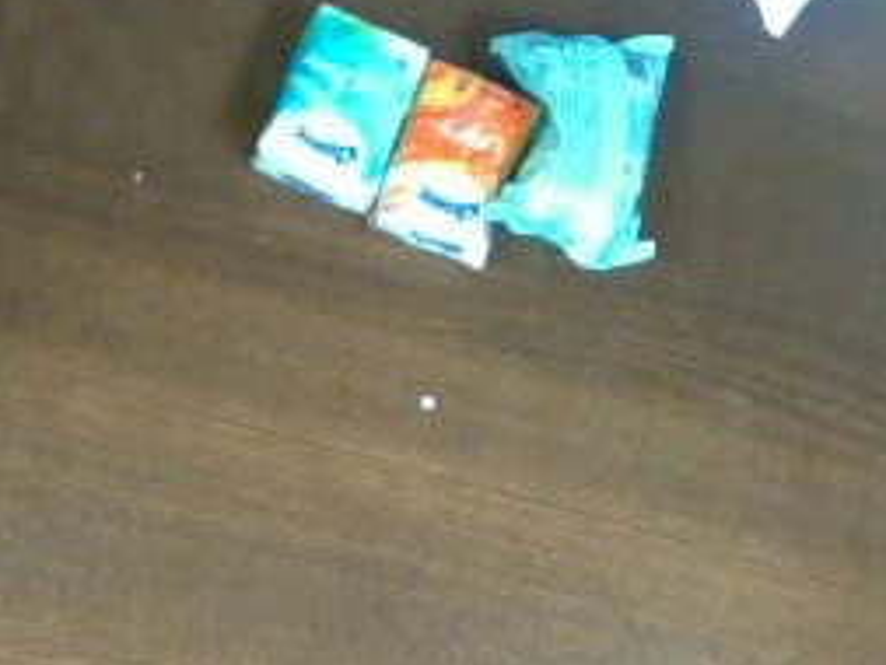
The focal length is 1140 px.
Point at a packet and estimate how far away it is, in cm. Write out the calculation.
Position in the image: (471, 124)
Opposite edges: (426, 246), (485, 82)
Size in pixels = √((485 - 426)² + (246 - 82)²) = 174 px
Real size ≈ 7.4 cm
Distance = focal length · real size / size in pixels = 1140 · 7.4 / 174 = 48.5 cm
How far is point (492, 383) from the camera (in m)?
0.481
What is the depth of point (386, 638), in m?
0.448
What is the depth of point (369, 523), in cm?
45.7
